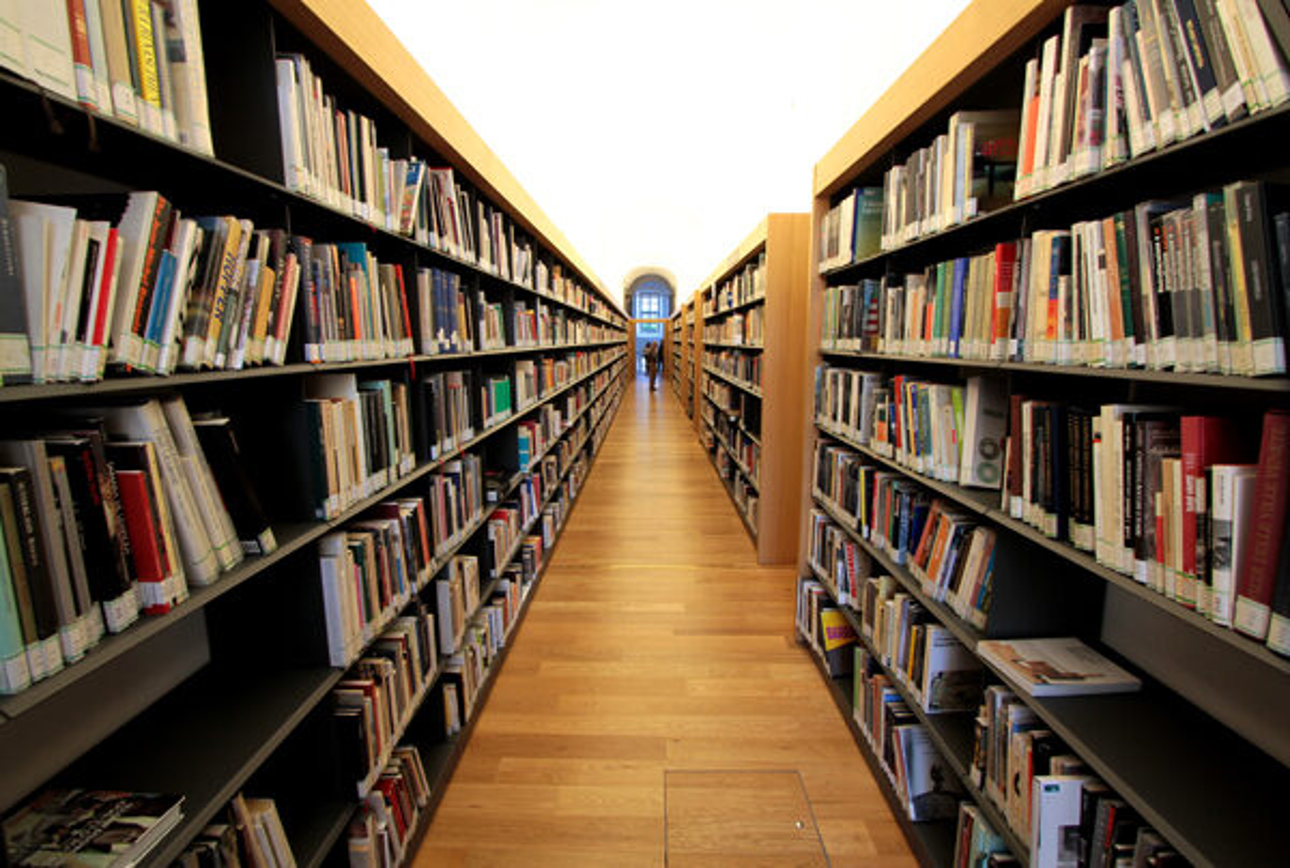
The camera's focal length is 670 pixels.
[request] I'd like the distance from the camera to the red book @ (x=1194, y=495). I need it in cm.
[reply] About 90.1 cm.
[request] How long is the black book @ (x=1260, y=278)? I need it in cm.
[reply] About 23.2 cm.
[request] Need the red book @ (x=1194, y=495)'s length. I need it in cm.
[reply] About 25.3 cm.
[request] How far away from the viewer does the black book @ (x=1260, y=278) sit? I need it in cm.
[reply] About 80.8 cm.
